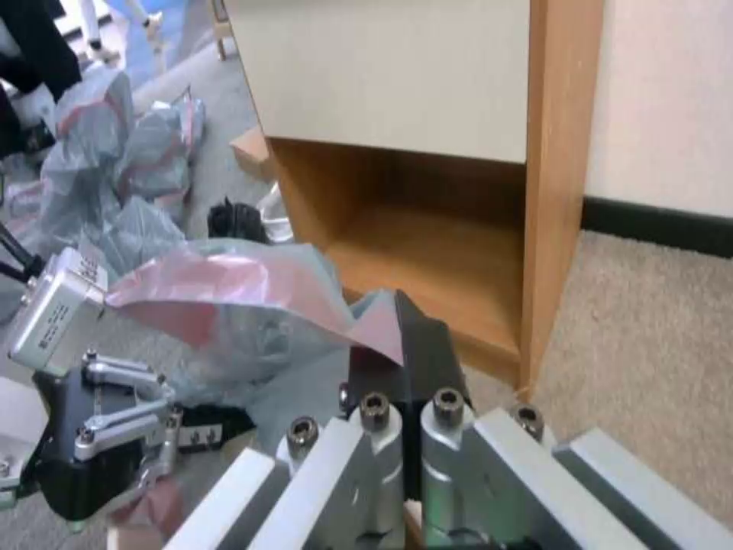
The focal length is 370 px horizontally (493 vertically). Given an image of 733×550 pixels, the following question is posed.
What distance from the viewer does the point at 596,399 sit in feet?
1.66

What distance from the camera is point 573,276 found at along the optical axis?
2.096 feet

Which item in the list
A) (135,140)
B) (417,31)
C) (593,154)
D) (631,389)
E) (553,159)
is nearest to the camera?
(417,31)

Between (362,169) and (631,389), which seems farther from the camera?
(362,169)

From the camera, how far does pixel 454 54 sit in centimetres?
34.4

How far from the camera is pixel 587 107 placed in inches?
20.93

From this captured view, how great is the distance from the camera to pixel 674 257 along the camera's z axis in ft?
1.99

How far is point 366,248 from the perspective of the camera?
0.70 meters

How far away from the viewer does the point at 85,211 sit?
1.01 m

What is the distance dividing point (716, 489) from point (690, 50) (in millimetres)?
425

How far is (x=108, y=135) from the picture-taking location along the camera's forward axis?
1.02m

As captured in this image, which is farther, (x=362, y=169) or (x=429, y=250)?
(x=362, y=169)

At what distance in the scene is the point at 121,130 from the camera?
1.06m

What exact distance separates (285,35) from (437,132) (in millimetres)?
202

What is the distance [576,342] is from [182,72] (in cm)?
231.8

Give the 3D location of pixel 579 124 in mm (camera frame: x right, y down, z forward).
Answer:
(291, -157, 504)

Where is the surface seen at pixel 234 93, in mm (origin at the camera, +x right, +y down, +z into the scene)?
(-603, -619, 1657)

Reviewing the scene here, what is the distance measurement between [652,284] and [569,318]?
141 mm

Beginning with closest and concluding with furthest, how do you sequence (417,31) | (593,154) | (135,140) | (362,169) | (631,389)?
(417,31) → (631,389) → (593,154) → (362,169) → (135,140)

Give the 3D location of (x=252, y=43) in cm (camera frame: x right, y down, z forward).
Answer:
(-14.7, -22.4, 46.9)

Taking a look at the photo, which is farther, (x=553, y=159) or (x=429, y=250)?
(x=429, y=250)

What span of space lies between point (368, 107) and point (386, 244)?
29.2 centimetres

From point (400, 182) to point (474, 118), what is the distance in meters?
0.45
